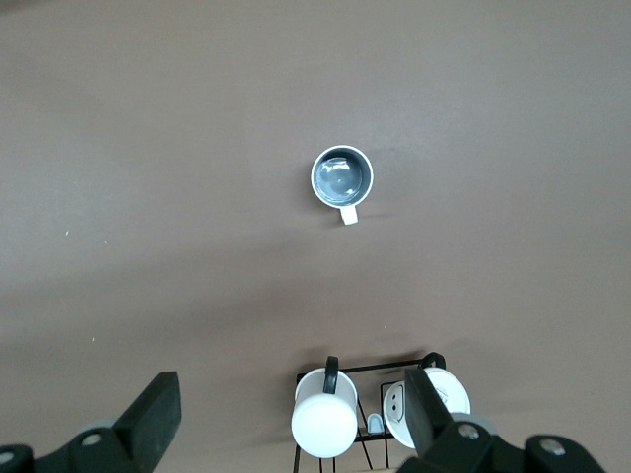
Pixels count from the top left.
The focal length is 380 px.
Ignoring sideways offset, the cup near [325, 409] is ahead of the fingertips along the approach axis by 0.31 meters.
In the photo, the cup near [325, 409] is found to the right of the gripper.
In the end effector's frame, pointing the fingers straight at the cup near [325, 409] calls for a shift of 0.02 meters right and 0.20 meters down.
